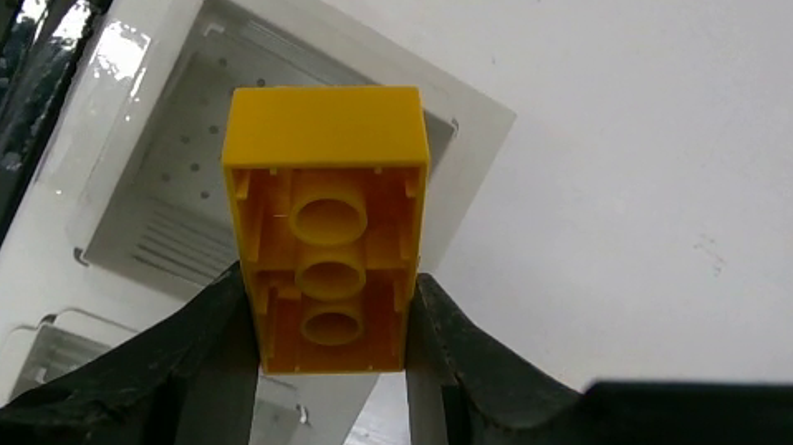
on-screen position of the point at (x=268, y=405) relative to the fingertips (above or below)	Below.
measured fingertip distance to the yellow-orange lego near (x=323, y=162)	5.5 cm.
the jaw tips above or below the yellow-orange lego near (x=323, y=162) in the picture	Below.
